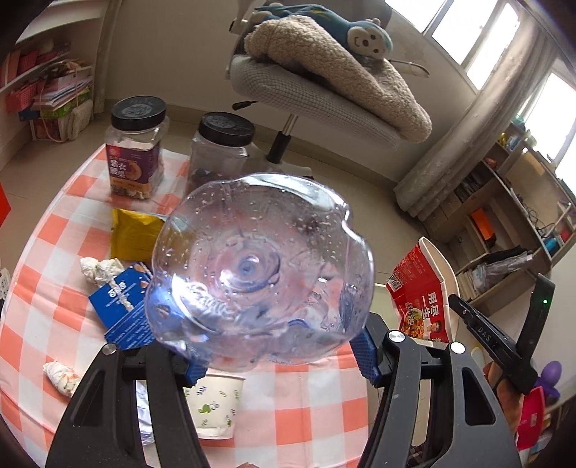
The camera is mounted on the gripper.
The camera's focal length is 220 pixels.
camera-to-point at 169,75 distance (inches) = 31
depth of the yellow packet @ 133,234 (inches) = 10
range to the checked table @ 317,425 (inches) = 9
the point at 248,195 vs the paper cup @ 216,407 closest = point at 248,195
deeper of the point at 184,175 and the blue box @ 122,310 = point at 184,175
the point at 424,309 behind the point at 159,306 (depth) (inches) = 7
the point at 106,301 camera distance (inches) = 8
distance from camera to the point at 234,406 (inches) = 7
